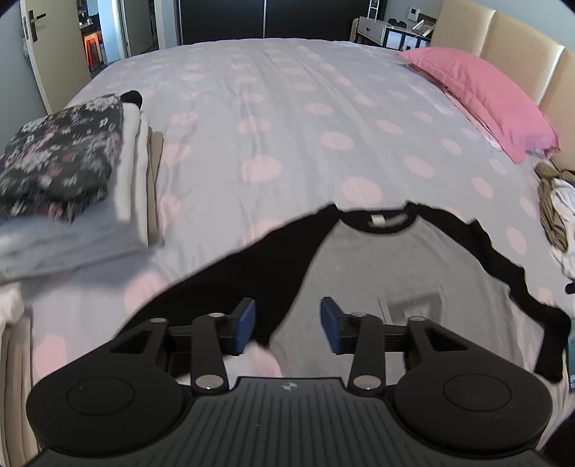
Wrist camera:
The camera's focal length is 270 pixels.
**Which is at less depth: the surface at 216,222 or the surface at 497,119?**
The surface at 216,222

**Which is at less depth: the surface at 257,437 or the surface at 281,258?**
The surface at 257,437

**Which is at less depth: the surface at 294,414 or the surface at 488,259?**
The surface at 294,414

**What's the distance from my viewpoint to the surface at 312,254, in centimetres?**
33.2cm

